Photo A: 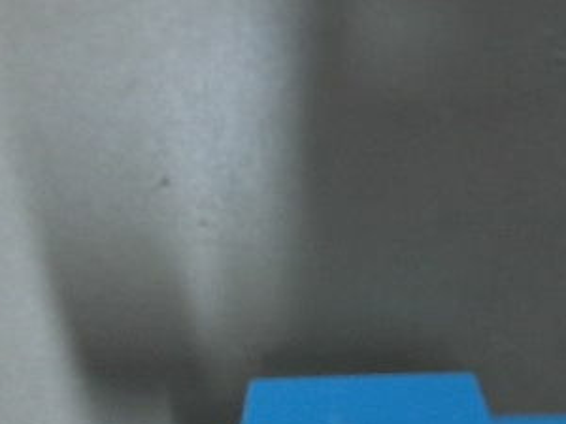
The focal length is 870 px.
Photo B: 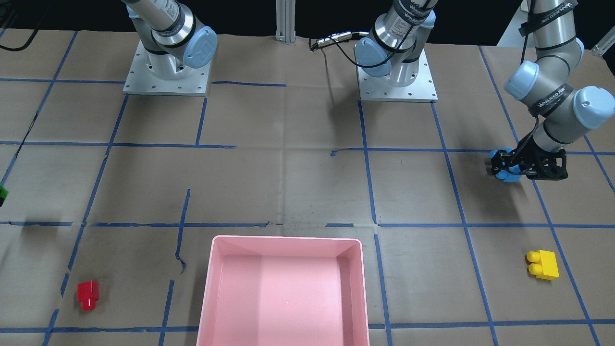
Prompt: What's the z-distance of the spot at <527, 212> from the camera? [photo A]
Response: 14.3cm

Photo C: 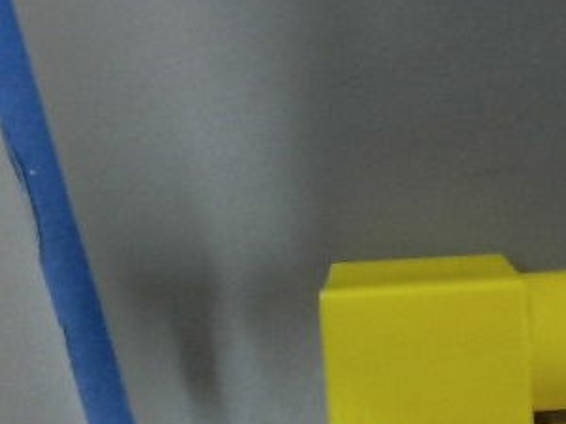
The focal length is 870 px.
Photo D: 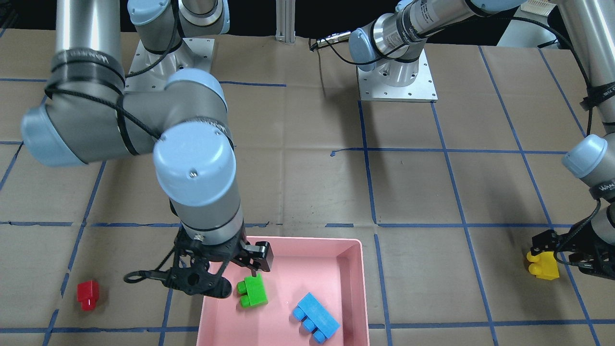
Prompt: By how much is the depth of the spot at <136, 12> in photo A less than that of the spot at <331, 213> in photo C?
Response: 4.6cm

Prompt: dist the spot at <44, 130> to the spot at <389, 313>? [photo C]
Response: 8.7cm

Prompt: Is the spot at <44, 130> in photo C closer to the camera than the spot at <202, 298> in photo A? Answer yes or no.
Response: no

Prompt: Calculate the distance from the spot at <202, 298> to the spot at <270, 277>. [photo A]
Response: 1.2cm

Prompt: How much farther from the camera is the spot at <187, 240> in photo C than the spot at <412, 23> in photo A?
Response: 5.4cm

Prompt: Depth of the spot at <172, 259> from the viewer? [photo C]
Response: 19.2cm

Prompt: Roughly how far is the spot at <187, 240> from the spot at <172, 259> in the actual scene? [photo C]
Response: 0.5cm

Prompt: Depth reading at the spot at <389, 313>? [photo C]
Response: 15.4cm

